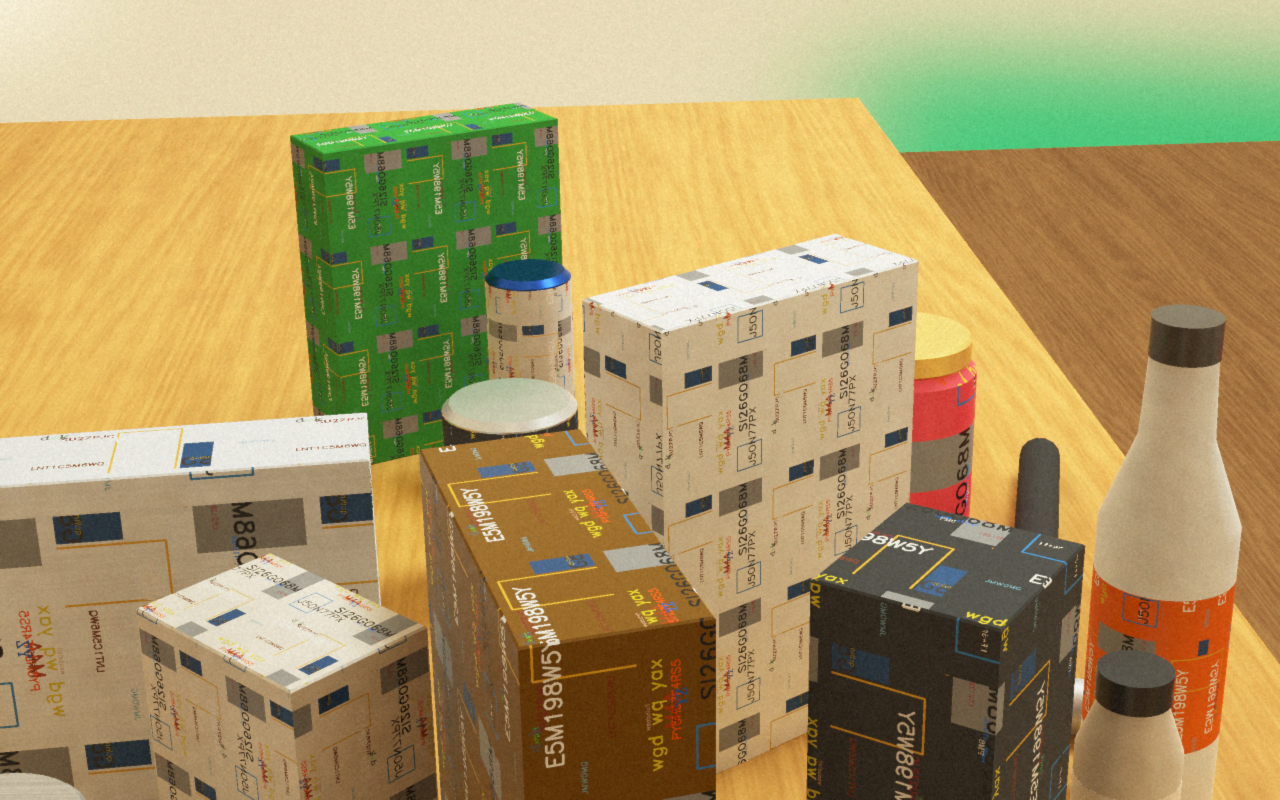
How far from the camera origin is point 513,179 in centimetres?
123.1

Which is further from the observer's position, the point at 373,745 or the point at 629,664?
the point at 373,745

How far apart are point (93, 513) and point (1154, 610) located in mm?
449

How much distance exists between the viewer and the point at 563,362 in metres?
1.19

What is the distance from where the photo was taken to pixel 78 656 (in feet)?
2.73

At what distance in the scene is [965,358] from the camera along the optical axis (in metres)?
1.05

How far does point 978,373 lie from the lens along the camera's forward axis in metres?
1.38

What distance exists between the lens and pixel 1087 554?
43.59 inches

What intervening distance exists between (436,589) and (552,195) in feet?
1.80

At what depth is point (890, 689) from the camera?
25.28 inches

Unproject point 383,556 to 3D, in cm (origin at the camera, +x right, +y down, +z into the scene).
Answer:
(-14.9, 9.1, 112.0)

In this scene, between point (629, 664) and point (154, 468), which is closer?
point (629, 664)

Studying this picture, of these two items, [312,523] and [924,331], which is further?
[924,331]

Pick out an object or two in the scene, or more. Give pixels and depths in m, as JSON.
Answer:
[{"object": "bottle", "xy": [1129, 732], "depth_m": 0.747}]

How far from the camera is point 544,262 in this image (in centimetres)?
119.7

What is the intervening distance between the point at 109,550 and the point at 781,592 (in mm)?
301

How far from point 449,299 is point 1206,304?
10.538ft

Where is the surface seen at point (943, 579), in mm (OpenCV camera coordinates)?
(101, 60, 644)
